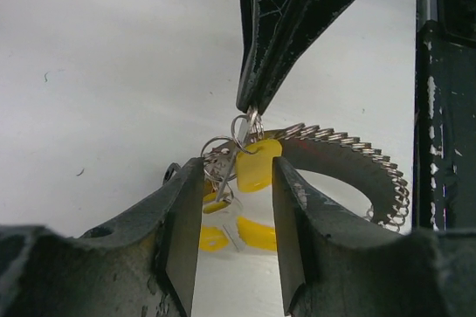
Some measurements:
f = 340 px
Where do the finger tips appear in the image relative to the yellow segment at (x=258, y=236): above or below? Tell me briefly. In the image, the finger tips are above the yellow segment at (x=258, y=236).
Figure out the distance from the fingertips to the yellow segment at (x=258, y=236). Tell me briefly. From the end effector fingertips to the yellow segment at (x=258, y=236) it is 0.094 m.
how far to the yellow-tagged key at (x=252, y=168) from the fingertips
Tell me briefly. Right now, the yellow-tagged key at (x=252, y=168) is 0.016 m from the gripper tips.
